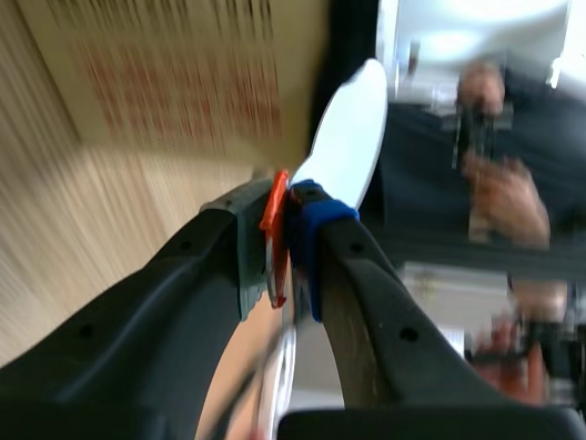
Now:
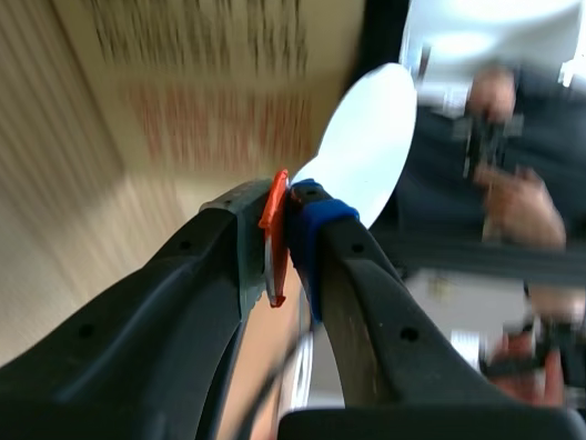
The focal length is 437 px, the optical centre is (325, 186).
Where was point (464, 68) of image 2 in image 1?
[452, 64]
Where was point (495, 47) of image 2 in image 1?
[483, 45]
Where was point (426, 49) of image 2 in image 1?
[415, 46]
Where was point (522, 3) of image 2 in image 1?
[510, 2]
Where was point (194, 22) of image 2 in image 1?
out of view
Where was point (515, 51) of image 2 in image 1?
[503, 50]
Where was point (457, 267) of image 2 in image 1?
[442, 261]
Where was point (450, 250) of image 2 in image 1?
[435, 245]
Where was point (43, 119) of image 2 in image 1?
out of view
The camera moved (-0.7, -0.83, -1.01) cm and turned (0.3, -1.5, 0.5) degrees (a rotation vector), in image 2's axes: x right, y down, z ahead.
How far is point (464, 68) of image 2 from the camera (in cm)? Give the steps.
Same point in image 1: (452, 64)
Lens distortion: small
Without the rotation = (452, 64) rotated by (-0.3, 1.5, -0.5) degrees = (463, 64)
Parallax in y = 64 − 68 = -4 px, too small to triangulate
Depth ≈ 316.2 cm
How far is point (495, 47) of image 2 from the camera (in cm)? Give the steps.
Same point in image 1: (483, 45)
Lens distortion: small
Without the rotation = (483, 45) rotated by (-0.3, 1.5, -0.5) degrees = (495, 45)
Parallax in y = 45 − 47 = -2 px, too small to triangulate
Depth ≈ 303.9 cm
